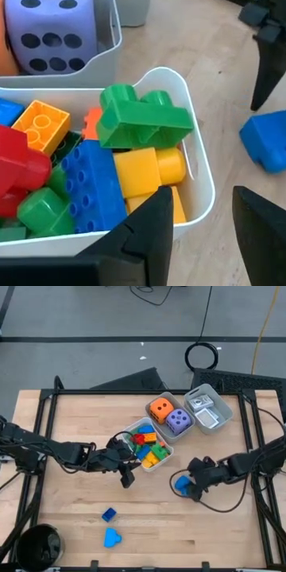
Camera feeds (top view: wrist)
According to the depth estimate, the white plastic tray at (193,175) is 7.9 in from the camera.
